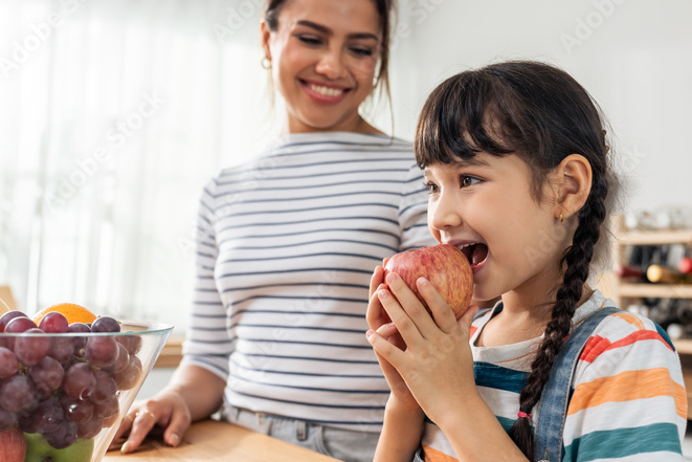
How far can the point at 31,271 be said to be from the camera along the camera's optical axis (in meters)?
2.78

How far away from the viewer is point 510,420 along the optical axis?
0.79 metres

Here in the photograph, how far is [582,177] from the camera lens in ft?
2.68

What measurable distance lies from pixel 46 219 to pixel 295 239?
1.90m

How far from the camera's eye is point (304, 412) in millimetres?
1132

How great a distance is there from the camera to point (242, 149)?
3230 millimetres

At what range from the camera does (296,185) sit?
128 cm

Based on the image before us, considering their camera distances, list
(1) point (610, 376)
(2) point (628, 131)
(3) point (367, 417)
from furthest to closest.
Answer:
(2) point (628, 131) > (3) point (367, 417) > (1) point (610, 376)

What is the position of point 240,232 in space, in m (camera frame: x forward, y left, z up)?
(1.27, 0.18, 0.00)

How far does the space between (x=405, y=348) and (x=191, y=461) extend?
28cm

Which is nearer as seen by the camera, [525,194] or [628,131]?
[525,194]

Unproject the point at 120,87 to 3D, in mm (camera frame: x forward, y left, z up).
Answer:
(2962, 889, 567)

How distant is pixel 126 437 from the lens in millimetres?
999

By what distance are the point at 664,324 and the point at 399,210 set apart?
1.31 metres

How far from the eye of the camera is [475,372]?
843mm

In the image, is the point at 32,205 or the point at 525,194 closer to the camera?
the point at 525,194

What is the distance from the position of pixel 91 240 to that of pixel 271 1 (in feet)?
5.89

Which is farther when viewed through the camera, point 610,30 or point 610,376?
point 610,30

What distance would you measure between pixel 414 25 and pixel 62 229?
6.27ft

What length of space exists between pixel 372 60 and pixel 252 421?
2.06 ft

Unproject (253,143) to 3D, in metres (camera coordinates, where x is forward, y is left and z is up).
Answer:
(3.26, 0.40, 0.38)

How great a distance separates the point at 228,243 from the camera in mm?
1282

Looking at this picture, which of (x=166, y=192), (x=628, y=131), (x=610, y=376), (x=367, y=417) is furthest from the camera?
(x=166, y=192)
